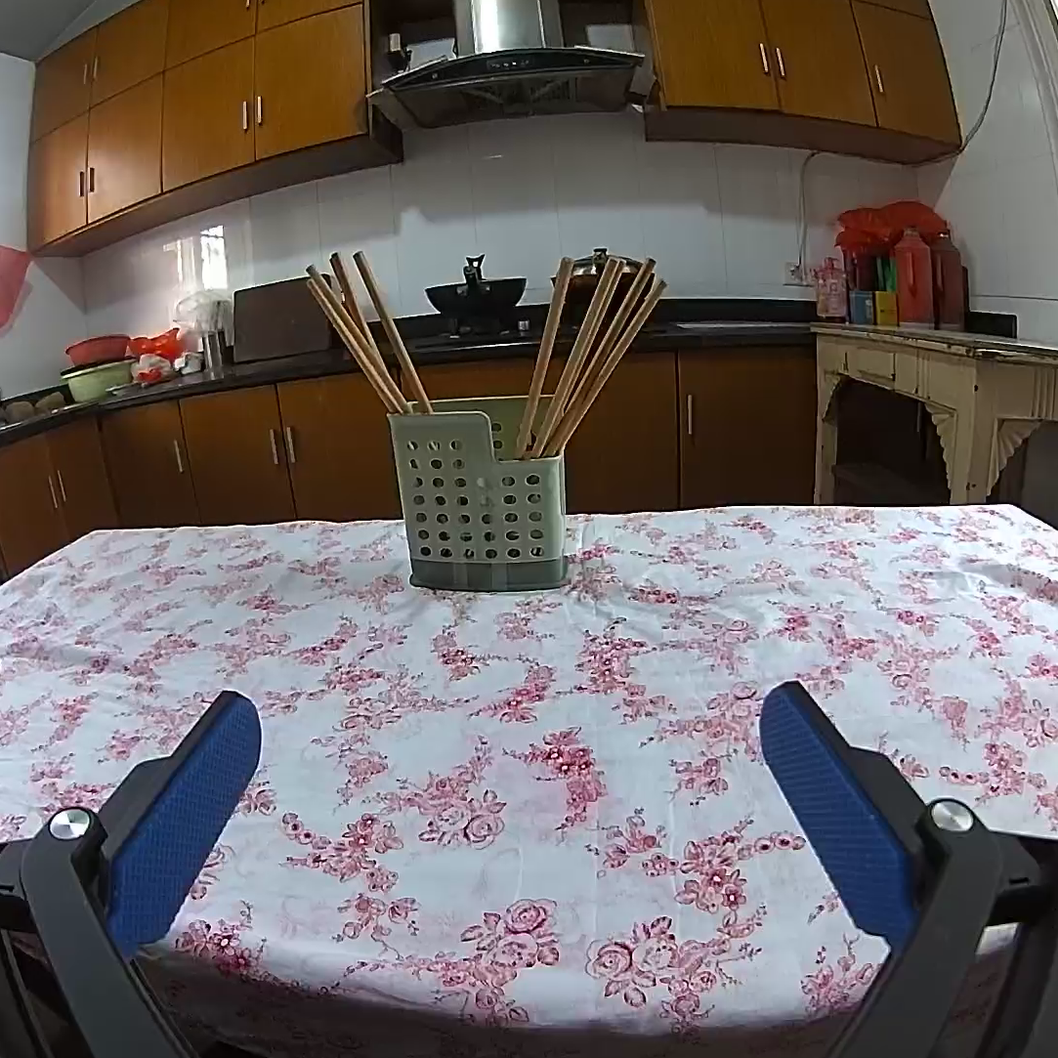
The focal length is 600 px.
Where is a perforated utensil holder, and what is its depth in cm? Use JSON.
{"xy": [483, 517], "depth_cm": 46.5}
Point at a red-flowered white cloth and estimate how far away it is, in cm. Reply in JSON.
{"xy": [515, 857], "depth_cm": 23.0}
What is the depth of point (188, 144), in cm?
160.6
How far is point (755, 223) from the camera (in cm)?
189.2
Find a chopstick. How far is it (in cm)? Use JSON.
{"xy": [526, 429], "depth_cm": 43.4}
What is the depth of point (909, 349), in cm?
93.3
